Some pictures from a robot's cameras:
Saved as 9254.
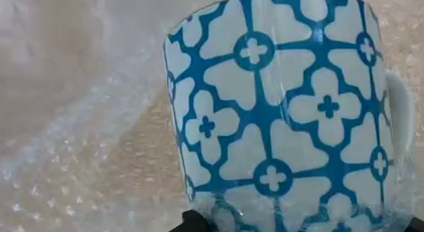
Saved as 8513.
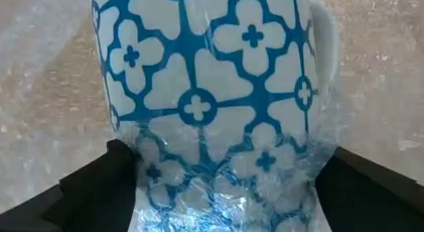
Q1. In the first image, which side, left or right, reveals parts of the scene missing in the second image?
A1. left

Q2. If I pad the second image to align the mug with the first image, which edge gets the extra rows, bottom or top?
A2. top

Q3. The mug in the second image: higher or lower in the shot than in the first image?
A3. higher

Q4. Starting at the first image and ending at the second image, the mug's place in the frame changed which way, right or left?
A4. left

